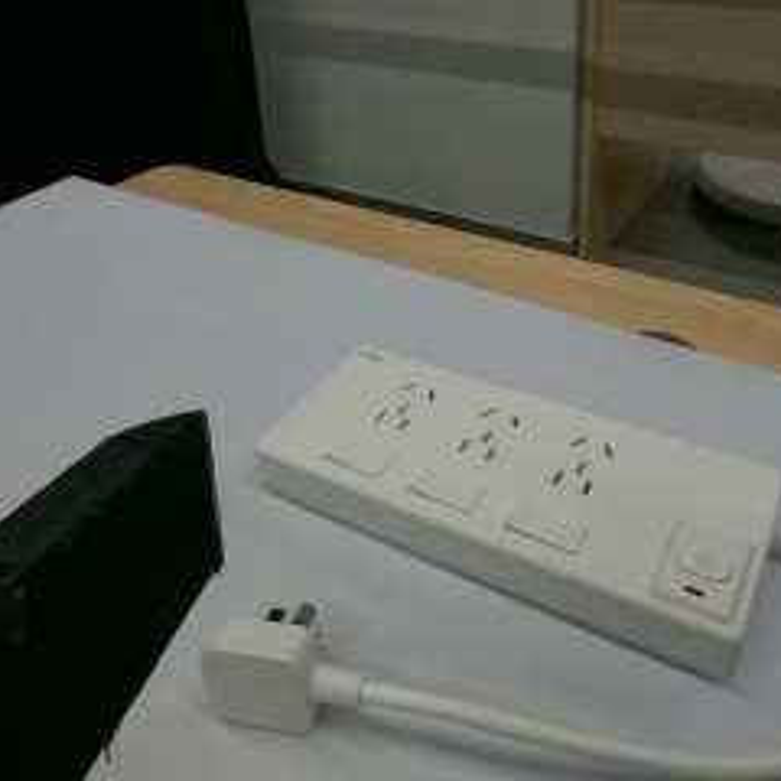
After turning the image a quarter turn clockwise, would the power strip @ [597, 515] sit above or below the plug @ [261, 652]?
(1) above
(2) below
-> (2) below
Suppose wrapping paper unrolled sideways across the frame reached the plug @ [261, 652] first and the power strip @ [597, 515] second. Which edge, left or right, did it start at?
(1) left
(2) right
-> (1) left
To describe the plug @ [261, 652] compared to the power strip @ [597, 515] in real life, which word is accurate, smaller or bigger?
(1) smaller
(2) bigger
-> (1) smaller
